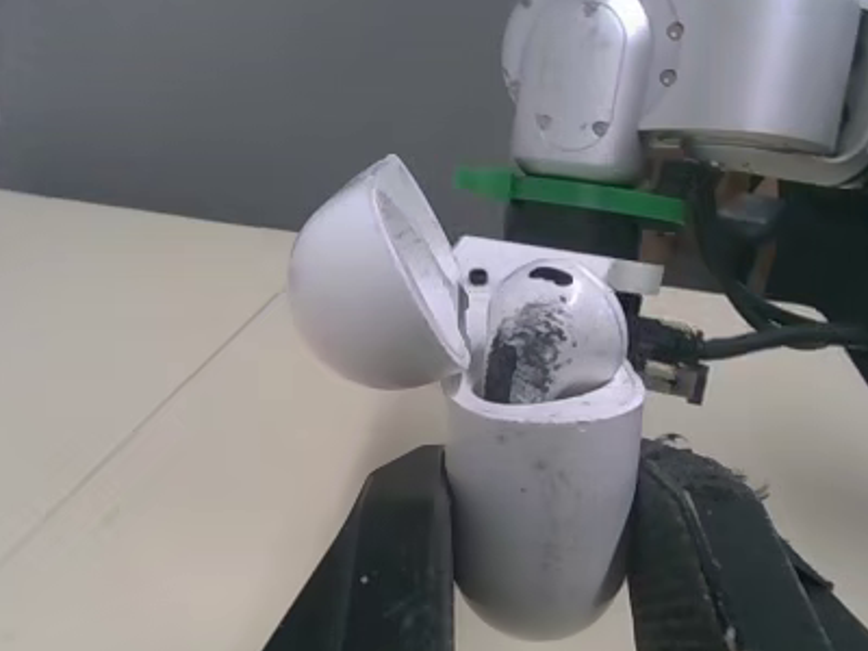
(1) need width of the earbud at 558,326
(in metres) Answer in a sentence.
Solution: The earbud at 558,326 measures 0.013 m across.
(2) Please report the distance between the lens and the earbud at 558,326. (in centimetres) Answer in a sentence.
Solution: The z-distance from the camera to the earbud at 558,326 is 8.2 cm.
